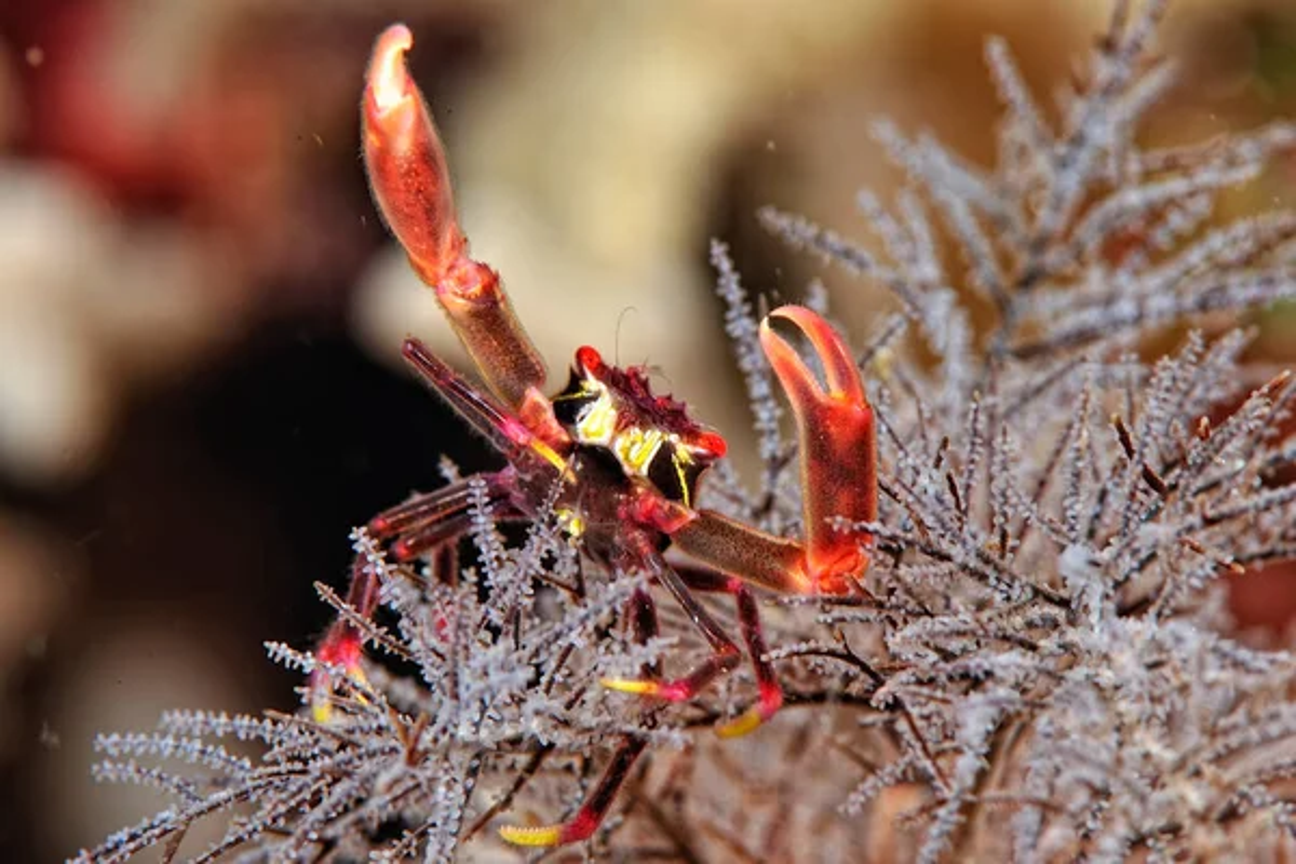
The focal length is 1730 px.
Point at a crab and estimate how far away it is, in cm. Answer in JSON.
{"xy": [605, 446], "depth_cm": 7.8}
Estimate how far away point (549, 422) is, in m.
0.077
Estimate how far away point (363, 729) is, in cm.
7.0
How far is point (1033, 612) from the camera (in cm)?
7.0
